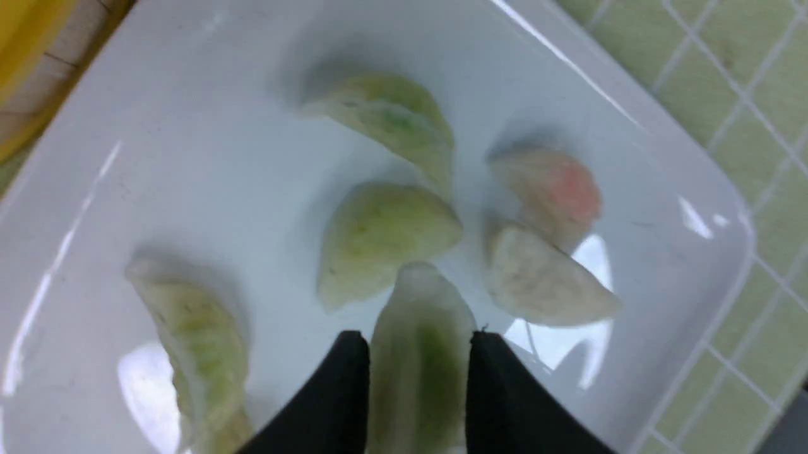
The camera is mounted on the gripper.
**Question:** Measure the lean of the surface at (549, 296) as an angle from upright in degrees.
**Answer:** About 58°.

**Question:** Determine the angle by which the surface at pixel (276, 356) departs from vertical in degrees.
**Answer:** About 88°.

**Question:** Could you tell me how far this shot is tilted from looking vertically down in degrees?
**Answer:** About 19°.

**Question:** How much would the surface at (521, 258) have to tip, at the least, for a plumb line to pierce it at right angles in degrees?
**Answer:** About 13°.

